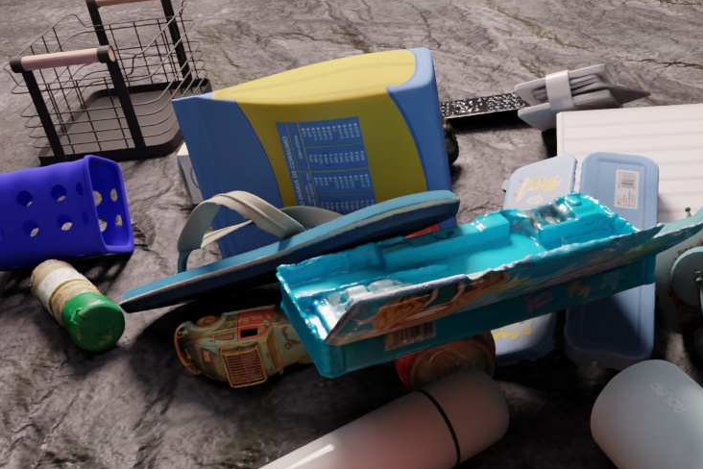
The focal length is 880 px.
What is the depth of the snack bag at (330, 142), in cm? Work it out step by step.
Edge pixels: (191, 169), (439, 108)
True size across the view ≈ 20.8 cm
Apparent size = √((439 - 191)² + (169 - 108)²) = 255 px
Distance = focal length · true size / apparent size = 880 · 20.8 / 255 = 71.8 cm
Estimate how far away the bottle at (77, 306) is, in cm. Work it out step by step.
Edge pixels: (37, 265), (116, 343)
True size across the view ≈ 8.9 cm
Apparent size = √((116 - 37)² + (343 - 265)²) = 111 px
Distance = focal length · true size / apparent size = 880 · 8.9 / 111 = 70.6 cm
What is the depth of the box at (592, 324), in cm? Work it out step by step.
Edge pixels: (602, 151), (603, 367)
True size across the view ≈ 15.9 cm
Apparent size = √((603 - 602)² + (367 - 151)²) = 216 px
Distance = focal length · true size / apparent size = 880 · 15.9 / 216 = 64.8 cm
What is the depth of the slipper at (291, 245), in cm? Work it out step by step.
Edge pixels: (124, 295), (457, 211)
True size across the view ≈ 24.7 cm
Apparent size = √((457 - 124)² + (295 - 211)²) = 343 px
Distance = focal length · true size / apparent size = 880 · 24.7 / 343 = 63.4 cm
